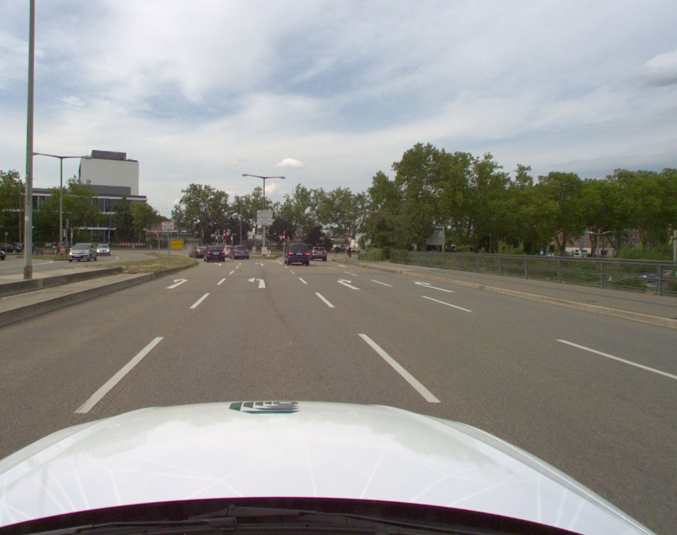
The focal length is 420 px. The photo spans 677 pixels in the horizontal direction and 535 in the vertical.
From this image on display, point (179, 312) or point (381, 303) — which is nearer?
point (179, 312)

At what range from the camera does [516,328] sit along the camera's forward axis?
862cm

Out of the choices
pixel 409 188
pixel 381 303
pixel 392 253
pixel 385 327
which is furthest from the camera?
pixel 409 188

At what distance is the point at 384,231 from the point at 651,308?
31.4 metres

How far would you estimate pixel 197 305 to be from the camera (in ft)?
32.1

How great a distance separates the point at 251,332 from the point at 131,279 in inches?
381

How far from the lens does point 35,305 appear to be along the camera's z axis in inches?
313

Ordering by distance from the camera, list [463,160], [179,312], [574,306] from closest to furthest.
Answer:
[179,312] < [574,306] < [463,160]

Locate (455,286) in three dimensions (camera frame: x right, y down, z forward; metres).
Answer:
(4.23, 0.69, 17.21)

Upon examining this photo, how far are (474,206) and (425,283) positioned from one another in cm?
6755

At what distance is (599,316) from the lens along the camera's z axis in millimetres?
10855

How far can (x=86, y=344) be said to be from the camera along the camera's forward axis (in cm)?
578

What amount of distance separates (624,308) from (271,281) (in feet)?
34.3

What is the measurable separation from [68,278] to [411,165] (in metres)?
72.4

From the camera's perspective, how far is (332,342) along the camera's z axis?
6.54m

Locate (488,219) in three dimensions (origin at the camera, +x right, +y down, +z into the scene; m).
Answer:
(26.08, -8.87, 82.56)

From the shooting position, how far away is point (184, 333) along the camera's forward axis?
667 cm

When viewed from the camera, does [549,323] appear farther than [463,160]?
No

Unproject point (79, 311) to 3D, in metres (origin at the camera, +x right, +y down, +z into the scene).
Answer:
(-5.87, 1.01, 8.65)

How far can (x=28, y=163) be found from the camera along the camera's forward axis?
999cm

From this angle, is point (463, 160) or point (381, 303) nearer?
point (381, 303)

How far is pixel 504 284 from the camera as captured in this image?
16879 mm

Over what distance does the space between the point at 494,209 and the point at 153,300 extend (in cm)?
7735
